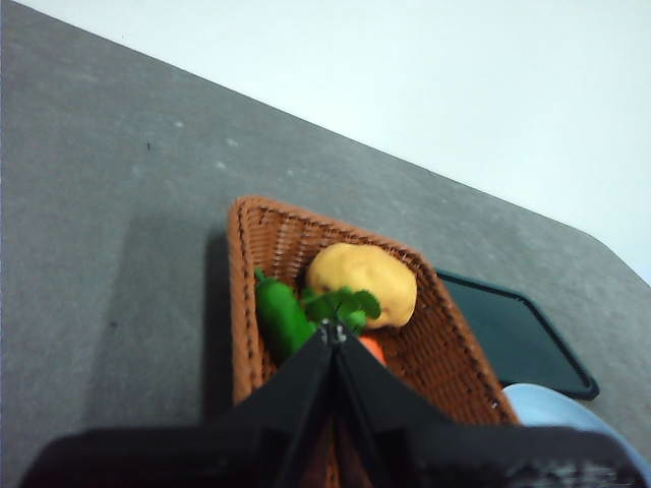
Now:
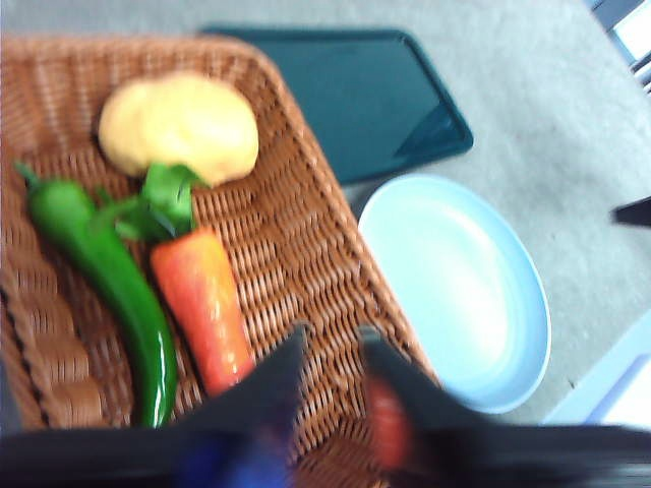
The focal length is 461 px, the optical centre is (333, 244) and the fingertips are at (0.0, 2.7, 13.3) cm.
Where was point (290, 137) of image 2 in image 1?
[439, 307]
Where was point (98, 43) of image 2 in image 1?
[324, 217]
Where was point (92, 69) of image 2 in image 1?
[315, 230]
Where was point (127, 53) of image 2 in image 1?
[339, 227]
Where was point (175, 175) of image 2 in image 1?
[358, 297]
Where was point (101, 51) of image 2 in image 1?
[325, 221]
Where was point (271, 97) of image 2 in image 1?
[426, 281]
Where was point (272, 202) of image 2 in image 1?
[416, 359]
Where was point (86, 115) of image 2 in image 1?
[299, 260]
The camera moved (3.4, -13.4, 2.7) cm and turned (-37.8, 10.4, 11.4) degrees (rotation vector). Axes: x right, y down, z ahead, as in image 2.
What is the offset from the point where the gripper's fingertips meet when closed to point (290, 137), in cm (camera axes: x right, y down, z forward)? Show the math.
Same point in image 1: (439, 307)
Lens distortion: small
Corrected for the turn = (439, 307) rotated by (37.8, -10.4, -11.4) degrees = (338, -36)
Shift in y = -36 - 137 = -173 px
Pixels from centre = -36 - 244 = -280 px
Depth = (focal length × move down - pixels from centre × move ahead) / shift = (461 × (-13.4) - (-280) × 2.7) / (-173) = (-6177.4 - (-756)) / (-173) = -5421.4 / (-173) = 31.3 cm
Right of the camera = (x - centre x) × depth / focal length = (290 - 333) × 31.3 / 461 = -2.9 cm
Down from the camera = (y - centre y) × depth / focal length = (137 - 244) × 31.3 / 461 = -7.3 cm
From the fingertips = (right, down, depth) - fingertips = (-2.9, -7.3, 31.3) - (0.0, 2.7, 13.3) = (-2.9, -10.0, 18.0) cm
Between the fingers? no
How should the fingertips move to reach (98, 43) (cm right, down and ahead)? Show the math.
Same point in image 1: (324, 217)
Lens distortion: small
Corrected for the turn = (324, 217) rotated by (37.8, -10.4, -11.4) degrees = (173, -149)
Shift in y = -149 - 43 = -192 px
Pixels from centre = -149 - 244 = -393 px
Depth = (focal length × move down - pixels from centre × move ahead) / shift = (461 × (-13.4) - (-393) × 2.7) / (-192) = (-6177.4 - (-1061.1)) / (-192) = -5116.3 / (-192) = 26.6 cm
Right of the camera = (x - centre x) × depth / focal length = (98 - 333) × 26.6 / 461 = -13.6 cm
Down from the camera = (y - centre y) × depth / focal length = (43 - 244) × 26.6 / 461 = -11.6 cm
From the fingertips = (right, down, depth) - fingertips = (-13.6, -11.6, 26.6) - (0.0, 2.7, 13.3) = (-13.6, -14.3, 13.3) cm
Between the fingers? no
